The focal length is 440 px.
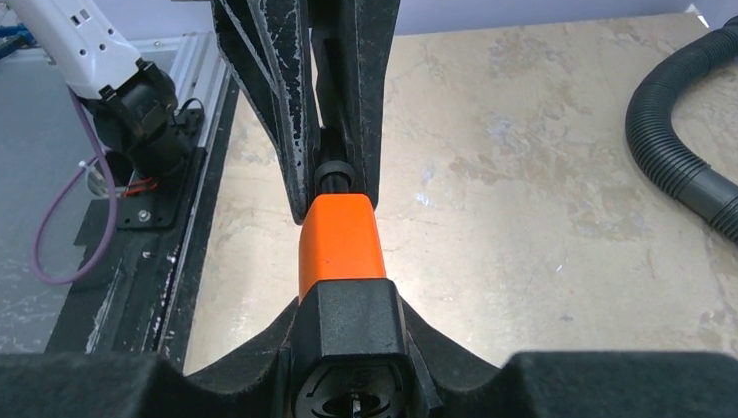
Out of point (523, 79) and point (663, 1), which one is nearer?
point (523, 79)

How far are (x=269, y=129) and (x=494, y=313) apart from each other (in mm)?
347

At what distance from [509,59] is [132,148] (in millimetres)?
526

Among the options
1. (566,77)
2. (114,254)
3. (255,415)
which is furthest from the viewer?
(566,77)

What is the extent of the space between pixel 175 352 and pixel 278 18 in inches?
16.05

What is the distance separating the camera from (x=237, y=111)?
0.621 metres

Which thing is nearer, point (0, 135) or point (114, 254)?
point (114, 254)

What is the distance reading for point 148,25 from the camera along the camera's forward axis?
71.3cm

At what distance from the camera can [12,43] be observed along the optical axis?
738 mm

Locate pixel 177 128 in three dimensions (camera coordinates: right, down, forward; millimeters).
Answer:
(-244, -103, 543)

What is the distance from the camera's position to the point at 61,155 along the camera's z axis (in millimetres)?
583

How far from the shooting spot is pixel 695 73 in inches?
21.97

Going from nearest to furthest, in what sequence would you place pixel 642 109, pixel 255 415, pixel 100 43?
pixel 255 415
pixel 100 43
pixel 642 109

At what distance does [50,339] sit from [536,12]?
79.3cm

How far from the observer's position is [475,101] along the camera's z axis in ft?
1.966

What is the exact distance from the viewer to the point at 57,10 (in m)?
0.362

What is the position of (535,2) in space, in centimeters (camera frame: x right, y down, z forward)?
(26.3, -32.7, 68.8)

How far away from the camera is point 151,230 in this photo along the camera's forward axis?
501 mm

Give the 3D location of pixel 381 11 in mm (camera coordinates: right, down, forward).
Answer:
(3, -52, 113)

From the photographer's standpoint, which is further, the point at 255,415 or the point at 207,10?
the point at 207,10

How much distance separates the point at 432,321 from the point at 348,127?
0.338 m

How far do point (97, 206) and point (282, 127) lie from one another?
50.9cm

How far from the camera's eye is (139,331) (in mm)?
434
